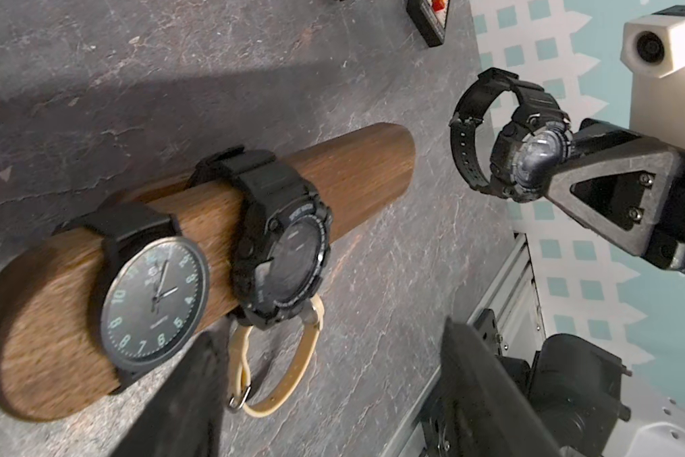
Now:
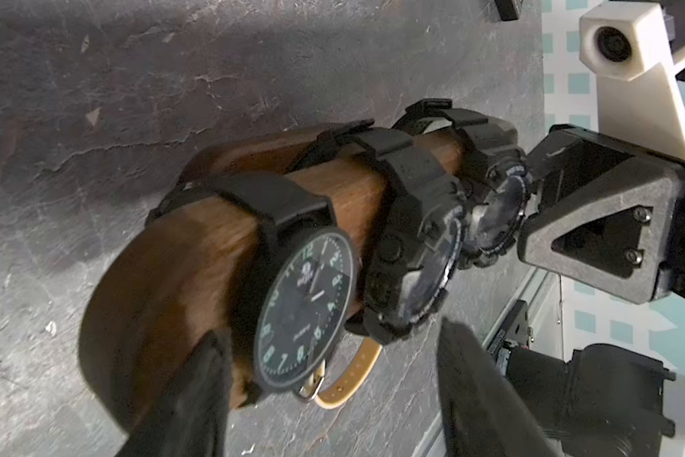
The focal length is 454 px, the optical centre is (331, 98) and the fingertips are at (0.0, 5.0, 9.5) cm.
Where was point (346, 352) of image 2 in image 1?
[281, 364]
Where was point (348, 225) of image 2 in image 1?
[203, 234]
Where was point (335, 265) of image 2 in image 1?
[186, 266]
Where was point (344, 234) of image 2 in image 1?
[191, 241]
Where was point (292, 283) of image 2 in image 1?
[139, 283]
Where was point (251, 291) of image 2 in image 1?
[98, 294]
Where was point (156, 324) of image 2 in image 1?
[14, 325]
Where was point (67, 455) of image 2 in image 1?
out of view
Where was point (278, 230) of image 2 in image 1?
[120, 244]
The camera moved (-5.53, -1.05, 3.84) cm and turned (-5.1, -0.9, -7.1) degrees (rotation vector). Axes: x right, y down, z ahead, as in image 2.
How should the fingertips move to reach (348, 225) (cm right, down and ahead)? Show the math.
Same point in image 1: (203, 234)
Lens distortion: small
With the camera's turn undone = (203, 234) rotated by (5.1, 0.9, 7.1) degrees = (200, 175)
Disparity in x = 200 − 348 = -148 px
Pixels from centre = 200 − 331 = -131 px
Depth = (focal length × move right − pixels from centre × move ahead) ÷ disparity = (454 × (-5.53) − (-131) × 3.84) ÷ (-148) = (-2510.62 − (-503.04)) ÷ (-148) = -2007.58 ÷ (-148) = 13.6 cm
Right of the camera ≈ 0.5 cm
Down from the camera ≈ 3.6 cm
From the fingertips = (right, down, depth) − fingertips = (0.5, 3.6, 13.6) − (0.0, 5.0, 9.5) = (0.5, -1.4, 4.1) cm
If I closed now, would that point be between the fingertips? no
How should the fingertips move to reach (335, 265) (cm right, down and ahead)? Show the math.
Same point in image 1: (186, 266)
Lens distortion: small
With the camera's turn undone = (186, 266) rotated by (5.1, 0.9, 7.1) degrees = (181, 203)
Disparity in x = 181 − 335 = -154 px
Pixels from centre = 181 − 331 = -150 px
Depth = (focal length × move right − pixels from centre × move ahead) ÷ disparity = (454 × (-5.53) − (-150) × 3.84) ÷ (-154) = (-2510.62 − (-576)) ÷ (-154) = -1934.62 ÷ (-154) = 12.6 cm
Right of the camera ≈ 0.1 cm
Down from the camera ≈ 4.3 cm
From the fingertips = (right, down, depth) − fingertips = (0.1, 4.3, 12.6) − (0.0, 5.0, 9.5) = (0.1, -0.7, 3.1) cm
If I closed now, would that point be between the fingertips? no
